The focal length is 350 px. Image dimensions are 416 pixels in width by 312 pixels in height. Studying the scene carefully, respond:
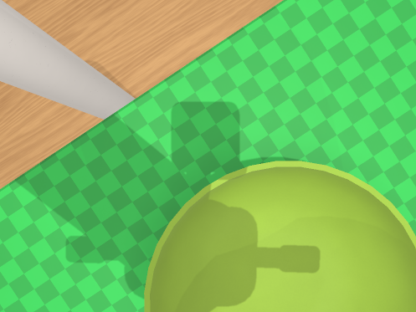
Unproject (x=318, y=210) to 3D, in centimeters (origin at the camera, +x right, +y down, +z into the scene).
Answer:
(6.7, 3.3, 21.2)

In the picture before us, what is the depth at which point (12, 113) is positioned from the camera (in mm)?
1182

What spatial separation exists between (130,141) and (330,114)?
12.9 centimetres

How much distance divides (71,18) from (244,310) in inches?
47.05

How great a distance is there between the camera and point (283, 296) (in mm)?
219

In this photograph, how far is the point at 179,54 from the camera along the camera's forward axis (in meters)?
1.163

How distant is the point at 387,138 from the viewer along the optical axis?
222 mm

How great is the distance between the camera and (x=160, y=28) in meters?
1.167

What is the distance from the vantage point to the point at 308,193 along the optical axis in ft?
0.677

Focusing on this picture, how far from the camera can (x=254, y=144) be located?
0.226 meters

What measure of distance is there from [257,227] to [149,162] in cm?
8.0

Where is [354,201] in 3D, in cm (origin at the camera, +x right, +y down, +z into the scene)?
(8.2, 2.6, 19.6)

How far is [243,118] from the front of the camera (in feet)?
0.743

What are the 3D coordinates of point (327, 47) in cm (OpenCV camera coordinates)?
(7.6, -6.9, 22.5)

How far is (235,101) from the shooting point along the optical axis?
0.745 ft
